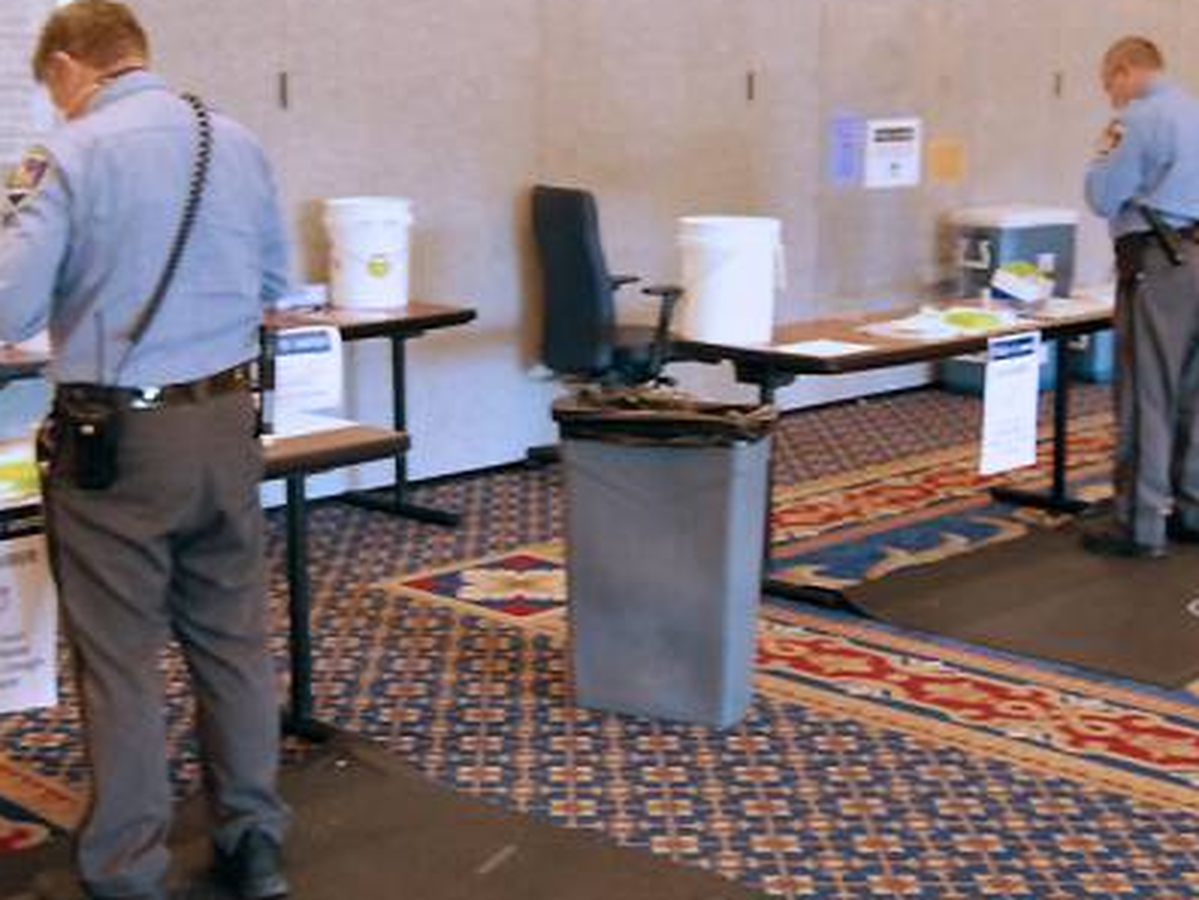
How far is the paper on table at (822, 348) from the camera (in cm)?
550.0
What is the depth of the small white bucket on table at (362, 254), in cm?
625.0
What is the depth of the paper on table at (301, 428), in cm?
423.8
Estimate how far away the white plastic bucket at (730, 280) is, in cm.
551.2
